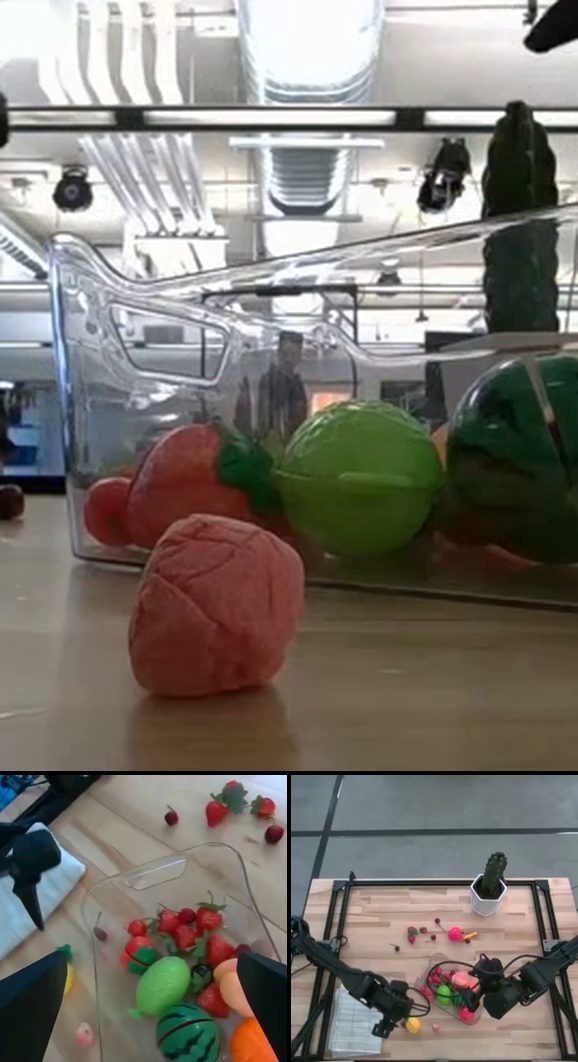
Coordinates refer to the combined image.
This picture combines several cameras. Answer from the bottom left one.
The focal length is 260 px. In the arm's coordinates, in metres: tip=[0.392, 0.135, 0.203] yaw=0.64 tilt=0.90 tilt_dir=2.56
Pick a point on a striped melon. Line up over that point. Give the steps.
Striped melon: at (188, 1032)
Where the gripper would land: (218, 1011)
Gap right in the image ≈ -0.023 m
Gap up in the image ≈ -0.021 m
Image right, in the arm's axes = (cos(yaw), sin(yaw)) = (cos(0.64), sin(0.64)) = (0.802, 0.597)
Image up, in the arm's axes = (-sin(yaw), cos(yaw)) = (-0.597, 0.802)
Move = gap right × image right + gap up × image up = -0.023 × (0.802, 0.597) + (-0.021) × (-0.597, 0.802) = (-0.006, -0.031) m
New position = tip + move = (0.392, 0.135) + (-0.006, -0.031) = (0.386, 0.104) m
Distance to move = √((-0.006)² + (-0.031)²) = 0.032 m
Lined up already (within 0.02 m)? 0.032 ≥ 0.02, so no
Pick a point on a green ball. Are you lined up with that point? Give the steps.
Green ball: at (162, 984)
Where the gripper would land: (218, 1011)
Gap right in the image ≈ -0.051 m
Gap up in the image ≈ 0.027 m
Image right, in the arm's axes = (cos(yaw), sin(yaw)) = (cos(0.64), sin(0.64)) = (0.802, 0.597)
Image up, in the arm's axes = (-sin(yaw), cos(yaw)) = (-0.597, 0.802)
Move = gap right × image right + gap up × image up = -0.051 × (0.802, 0.597) + 0.027 × (-0.597, 0.802) = (-0.057, -0.009) m
New position = tip + move = (0.392, 0.135) + (-0.057, -0.009) = (0.335, 0.126) m
Distance to move = √((-0.057)² + (-0.009)²) = 0.058 m
Lined up (within 0.02 m)? 0.058 ≥ 0.02, so no
